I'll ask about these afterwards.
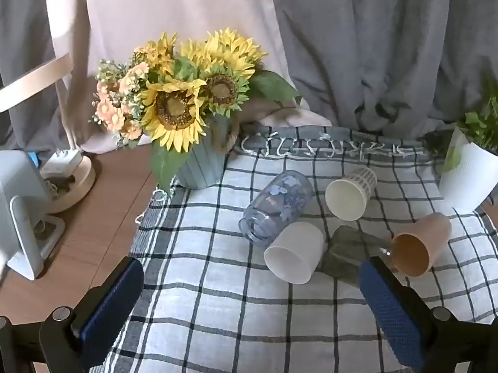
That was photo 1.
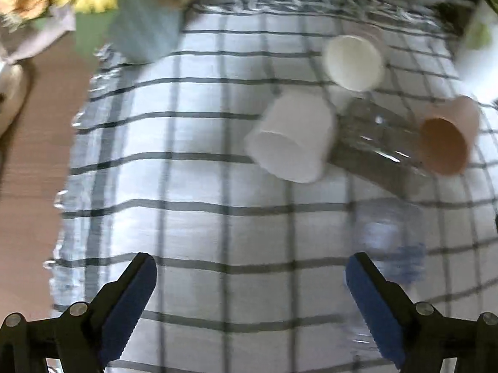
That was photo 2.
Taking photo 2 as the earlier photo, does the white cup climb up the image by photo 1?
no
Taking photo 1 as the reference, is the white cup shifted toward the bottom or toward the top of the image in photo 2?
toward the top
